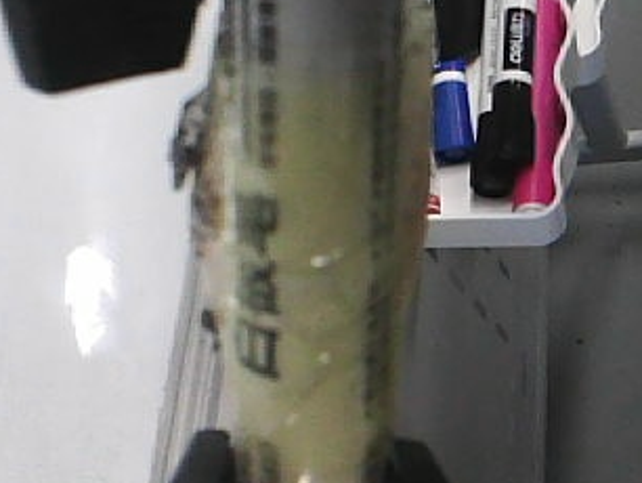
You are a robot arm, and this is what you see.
How far is the marker located at column 305, row 286 to pixel column 624, row 397? -> 99.2cm
How far does the camera sit from the marker located at column 305, row 286? -> 7.9cm
So how far away from us is the white tray located at column 584, row 13 in this picture? -> 42.6cm
Judging from the image, how far is pixel column 550, row 59 from the white tray located at column 584, row 13? -> 4.0cm
